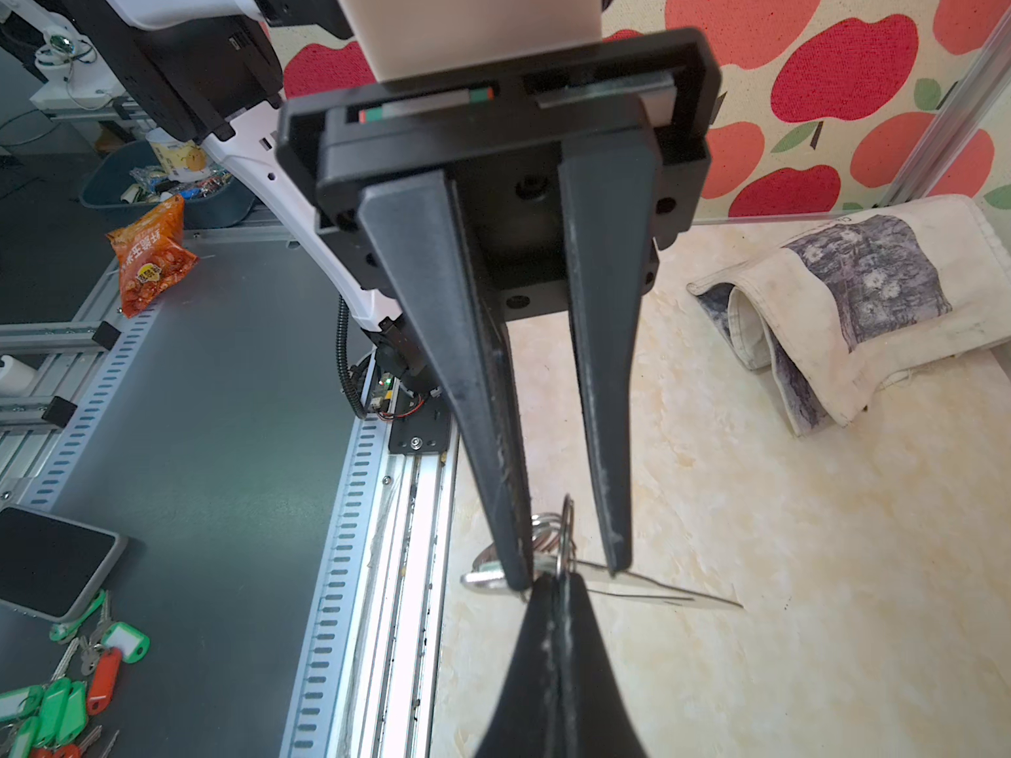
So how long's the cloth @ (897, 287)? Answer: 35.0 cm.
